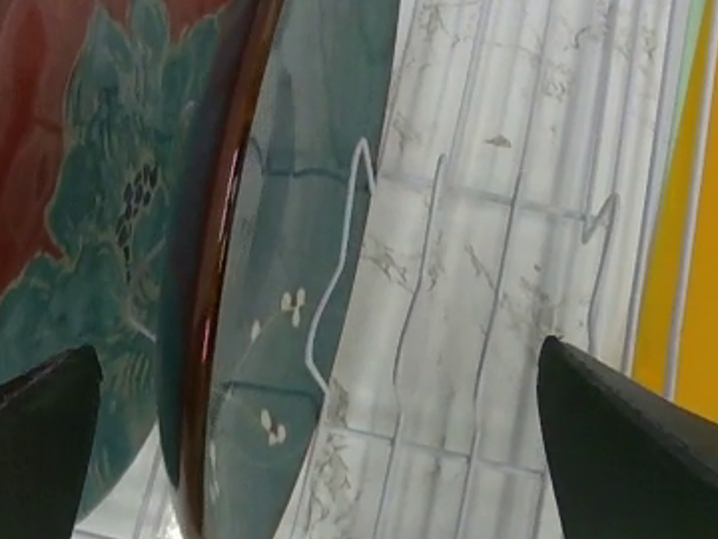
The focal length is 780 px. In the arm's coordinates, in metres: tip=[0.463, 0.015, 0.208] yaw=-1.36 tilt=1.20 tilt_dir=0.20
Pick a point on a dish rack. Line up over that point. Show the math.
Dish rack: at (513, 86)
Spot straight below the gripper: (308, 445)
Gap right in the picture ≈ 0.098 m
Gap up in the picture ≈ 0.169 m
Picture right, in the arm's axes = (cos(yaw), sin(yaw)) = (cos(-1.36), sin(-1.36)) = (0.209, -0.978)
Picture up, in the arm's axes = (-sin(yaw), cos(yaw)) = (0.978, 0.209)
Move = gap right * picture right + gap up * picture up = 0.098 * (0.209, -0.978) + 0.169 * (0.978, 0.209) = (0.186, -0.061) m
Goal = tip + move = (0.463, 0.015) + (0.186, -0.061) = (0.649, -0.046) m
Length of the move = sqrt(0.186^2 + (-0.061)^2) = 0.196 m
Lined up to begin with (within 0.02 m)? 0.196 >= 0.02, so no
